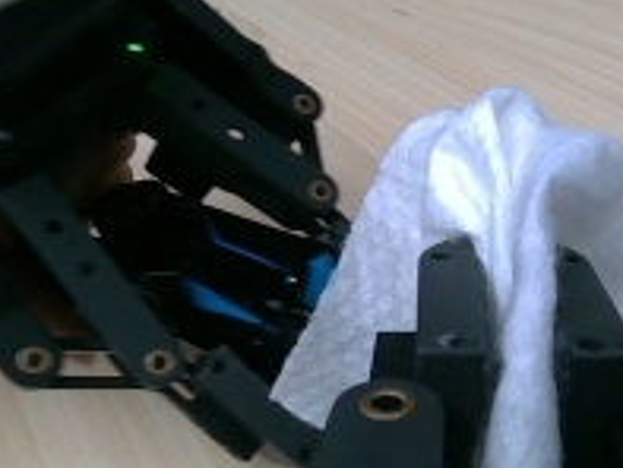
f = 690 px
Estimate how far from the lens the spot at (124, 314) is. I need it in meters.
0.146
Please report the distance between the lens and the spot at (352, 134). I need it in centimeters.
29.7
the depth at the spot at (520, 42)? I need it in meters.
0.306
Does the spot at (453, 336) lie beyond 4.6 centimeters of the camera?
Yes
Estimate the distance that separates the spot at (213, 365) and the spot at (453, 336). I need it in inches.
3.4
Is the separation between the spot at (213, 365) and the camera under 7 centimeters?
No
